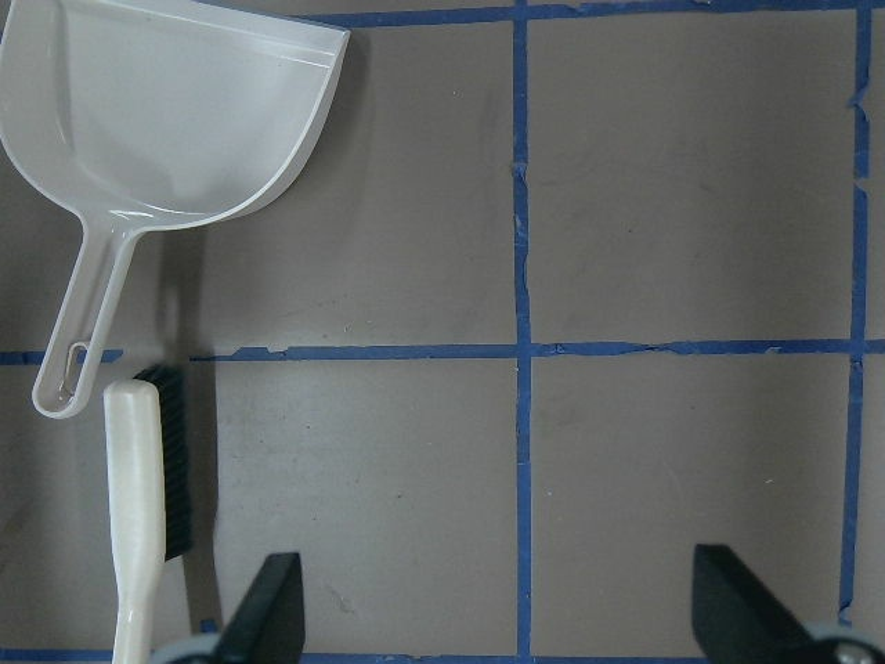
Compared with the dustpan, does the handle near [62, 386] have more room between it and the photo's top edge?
yes

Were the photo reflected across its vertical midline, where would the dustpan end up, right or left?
right

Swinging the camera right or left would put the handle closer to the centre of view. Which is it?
left

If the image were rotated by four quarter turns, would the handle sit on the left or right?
left

